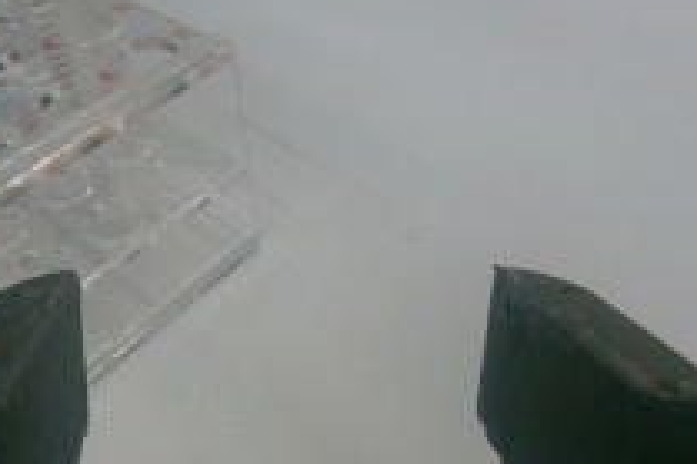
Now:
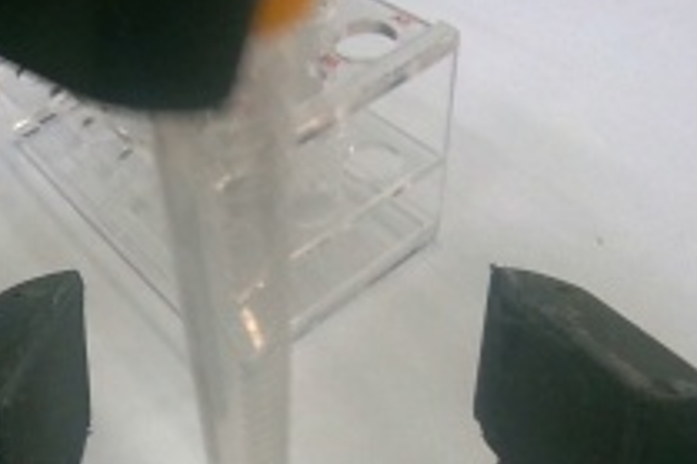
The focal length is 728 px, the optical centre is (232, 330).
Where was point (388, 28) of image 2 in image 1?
[170, 43]
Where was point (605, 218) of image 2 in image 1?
[416, 214]
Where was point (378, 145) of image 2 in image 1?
[187, 159]
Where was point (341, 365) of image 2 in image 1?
[167, 378]
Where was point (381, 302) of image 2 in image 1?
[206, 312]
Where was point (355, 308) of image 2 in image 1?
[180, 321]
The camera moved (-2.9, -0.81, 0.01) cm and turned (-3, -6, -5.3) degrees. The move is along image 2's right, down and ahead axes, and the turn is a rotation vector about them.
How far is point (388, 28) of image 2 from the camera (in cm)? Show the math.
In image 1: (170, 43)
Lens distortion: small
Corrected for the turn = (170, 43) rotated by (3, 6, 5.3) degrees = (275, -3)
Disparity in x = 275 − 388 = -113 px
Pixels from centre = 275 − 232 = 43 px
Depth = (focal length × move right − pixels from centre × move ahead) / disparity = (728 × (-2.9) − 43 × 0.01) / (-113) = (-2111.2 − 0.43) / (-113) = -2111.63 / (-113) = 18.7 cm
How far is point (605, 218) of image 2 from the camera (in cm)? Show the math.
In image 1: (416, 214)
Lens distortion: small
Corrected for the turn = (416, 214) rotated by (3, 6, 5.3) degrees = (514, 192)
Disparity in x = 514 − 605 = -91 px
Pixels from centre = 514 − 232 = 282 px
Depth = (focal length × move right − pixels from centre × move ahead) / disparity = (728 × (-2.9) − 282 × 0.01) / (-91) = (-2111.2 − 2.82) / (-91) = -2114.02 / (-91) = 23.2 cm
